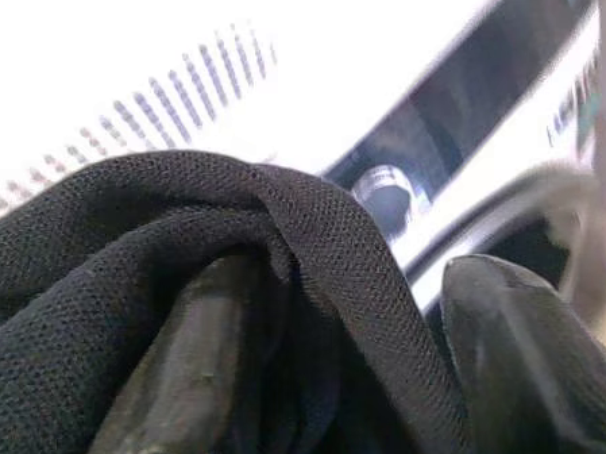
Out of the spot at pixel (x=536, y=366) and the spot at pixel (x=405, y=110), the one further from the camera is the spot at pixel (x=405, y=110).
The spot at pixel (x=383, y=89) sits 12.7in from the camera.
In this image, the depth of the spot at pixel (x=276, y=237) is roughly 3.7in.
